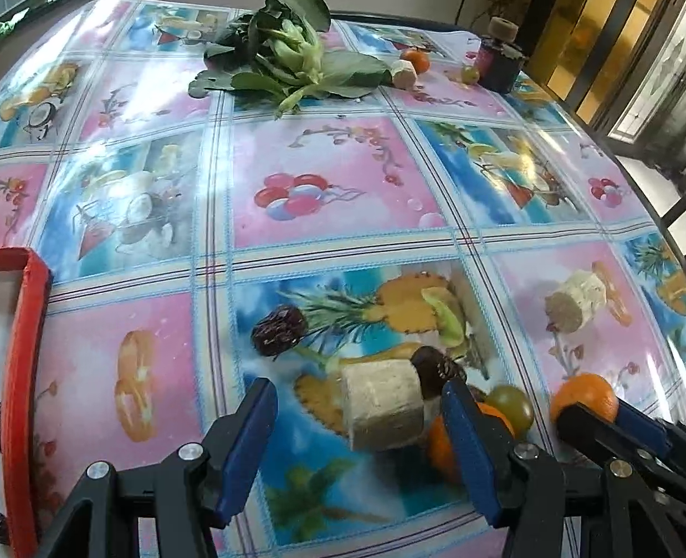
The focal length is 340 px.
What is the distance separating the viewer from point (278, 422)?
5.33 inches

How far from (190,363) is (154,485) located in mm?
86

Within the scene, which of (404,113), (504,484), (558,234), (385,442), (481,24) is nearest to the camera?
(504,484)

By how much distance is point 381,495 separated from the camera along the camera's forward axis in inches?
4.83

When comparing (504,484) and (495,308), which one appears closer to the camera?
(504,484)

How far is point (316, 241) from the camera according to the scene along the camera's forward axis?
0.186m

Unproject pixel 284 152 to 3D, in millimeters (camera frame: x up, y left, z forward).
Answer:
(87, 41, 224)

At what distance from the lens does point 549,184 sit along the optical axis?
0.249m

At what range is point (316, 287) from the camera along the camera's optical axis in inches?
6.76

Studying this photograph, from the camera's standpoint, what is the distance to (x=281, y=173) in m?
0.212

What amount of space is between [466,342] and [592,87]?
1.521 metres

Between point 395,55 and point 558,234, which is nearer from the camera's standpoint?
point 558,234

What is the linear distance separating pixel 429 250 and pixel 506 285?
52 mm

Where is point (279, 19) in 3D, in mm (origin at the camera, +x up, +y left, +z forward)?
(270, 69, 276)

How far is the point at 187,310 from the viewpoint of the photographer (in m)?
0.157

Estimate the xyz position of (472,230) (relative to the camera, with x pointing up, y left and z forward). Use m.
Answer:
(0.032, -0.082, 0.206)

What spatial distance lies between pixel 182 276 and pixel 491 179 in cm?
22.4

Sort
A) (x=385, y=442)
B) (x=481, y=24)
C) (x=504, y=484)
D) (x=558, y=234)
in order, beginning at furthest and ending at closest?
(x=481, y=24)
(x=558, y=234)
(x=385, y=442)
(x=504, y=484)

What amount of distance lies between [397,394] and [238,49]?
347mm

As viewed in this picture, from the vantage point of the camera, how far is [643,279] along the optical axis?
209 millimetres

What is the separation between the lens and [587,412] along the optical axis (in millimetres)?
113

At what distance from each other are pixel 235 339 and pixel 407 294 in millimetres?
89
